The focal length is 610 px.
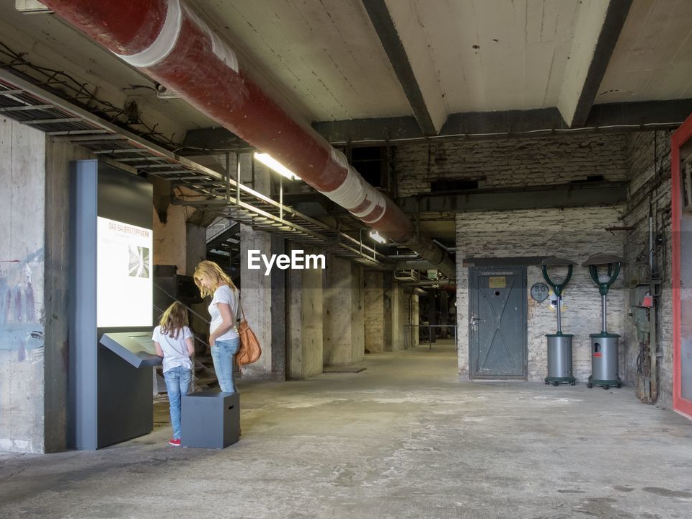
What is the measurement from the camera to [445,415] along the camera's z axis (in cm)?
731

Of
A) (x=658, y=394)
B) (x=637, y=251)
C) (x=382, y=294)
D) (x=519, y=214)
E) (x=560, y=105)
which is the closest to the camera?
(x=560, y=105)

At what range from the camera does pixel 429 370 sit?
13.6 m

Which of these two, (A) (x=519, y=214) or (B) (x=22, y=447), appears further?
(A) (x=519, y=214)

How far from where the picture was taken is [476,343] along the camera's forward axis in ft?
37.2

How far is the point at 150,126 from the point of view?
7.45m

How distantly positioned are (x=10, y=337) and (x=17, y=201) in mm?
1217

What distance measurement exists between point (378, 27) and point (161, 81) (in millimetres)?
1849

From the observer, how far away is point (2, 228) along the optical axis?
5619 mm

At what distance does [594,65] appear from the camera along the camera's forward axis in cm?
512

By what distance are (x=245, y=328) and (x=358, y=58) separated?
2.81 m

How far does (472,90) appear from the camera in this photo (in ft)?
21.3

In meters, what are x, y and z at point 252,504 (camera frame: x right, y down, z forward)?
(-0.59, 1.57, 3.91)

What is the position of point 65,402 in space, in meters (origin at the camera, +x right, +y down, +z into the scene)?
(-2.55, 1.30, 5.65)

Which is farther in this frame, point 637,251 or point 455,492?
point 637,251

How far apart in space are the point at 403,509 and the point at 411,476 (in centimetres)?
77

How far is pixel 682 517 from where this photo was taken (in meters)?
3.55

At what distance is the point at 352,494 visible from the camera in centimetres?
411

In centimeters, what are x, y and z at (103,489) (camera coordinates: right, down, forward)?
(-170, 161, 433)

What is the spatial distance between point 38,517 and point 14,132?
11.5 ft

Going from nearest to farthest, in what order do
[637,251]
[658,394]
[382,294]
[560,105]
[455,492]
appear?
1. [455,492]
2. [560,105]
3. [658,394]
4. [637,251]
5. [382,294]

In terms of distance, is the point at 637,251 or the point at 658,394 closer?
the point at 658,394

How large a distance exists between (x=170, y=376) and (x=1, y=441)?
152 cm
